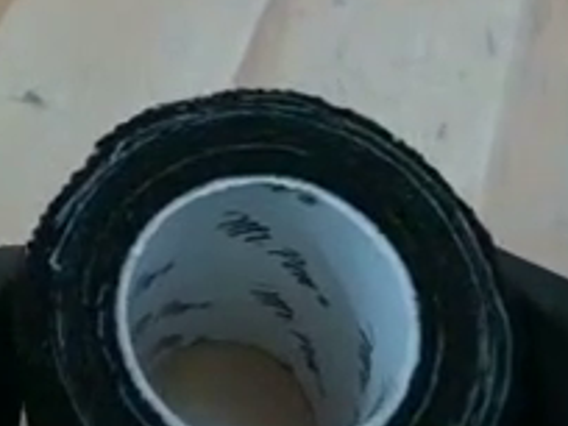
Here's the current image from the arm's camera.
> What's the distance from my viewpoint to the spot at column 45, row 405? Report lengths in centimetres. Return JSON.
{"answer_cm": 8.1}
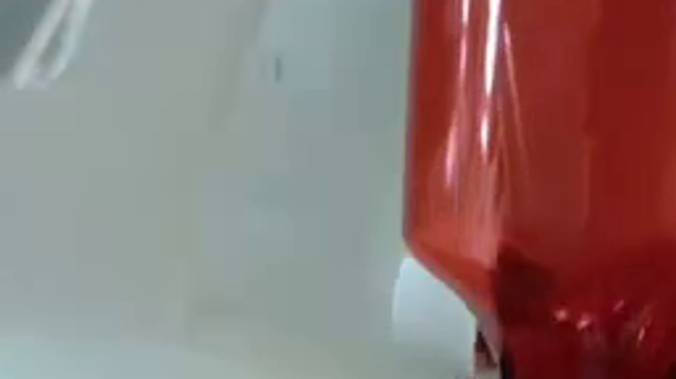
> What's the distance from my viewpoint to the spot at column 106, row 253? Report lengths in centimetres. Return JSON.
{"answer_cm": 21.1}
